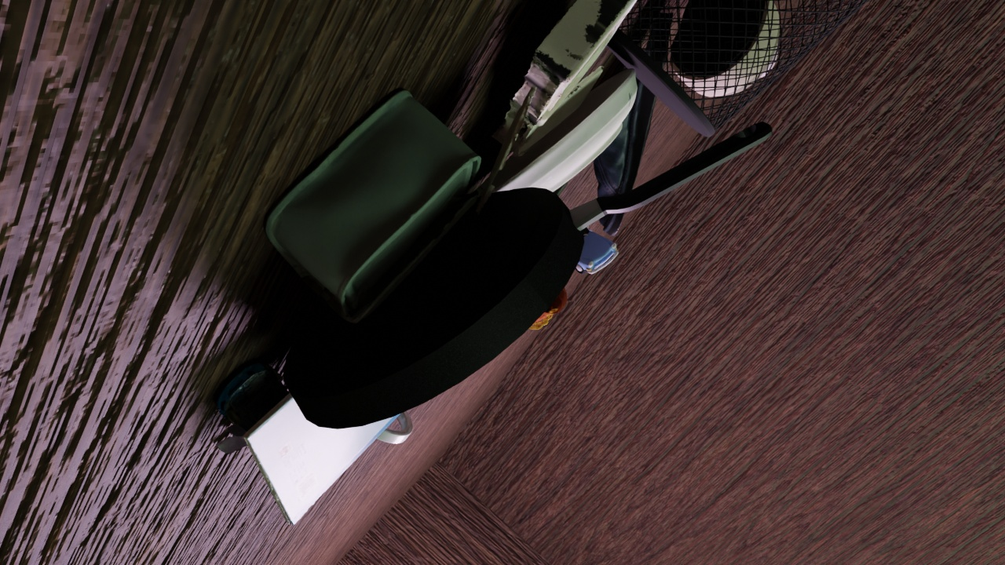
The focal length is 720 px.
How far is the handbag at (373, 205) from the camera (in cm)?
44.2
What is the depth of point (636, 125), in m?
0.803
